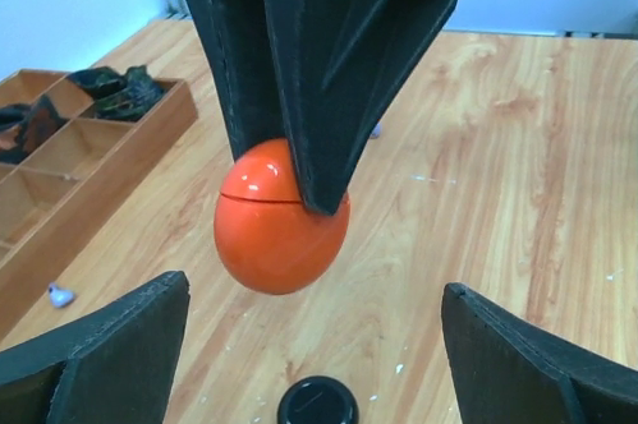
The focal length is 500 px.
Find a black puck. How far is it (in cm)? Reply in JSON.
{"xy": [319, 413], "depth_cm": 29.1}
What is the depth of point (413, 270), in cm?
37.9
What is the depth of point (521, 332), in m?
0.100
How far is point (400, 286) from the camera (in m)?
0.370
